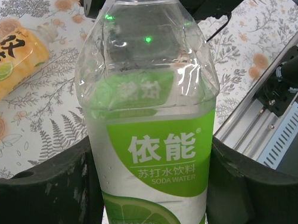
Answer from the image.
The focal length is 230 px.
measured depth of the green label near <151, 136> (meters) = 0.09
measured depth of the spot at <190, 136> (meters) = 0.09
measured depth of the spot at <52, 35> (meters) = 0.37
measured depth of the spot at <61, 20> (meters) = 0.42
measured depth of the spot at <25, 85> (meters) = 0.37
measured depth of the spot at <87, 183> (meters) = 0.10
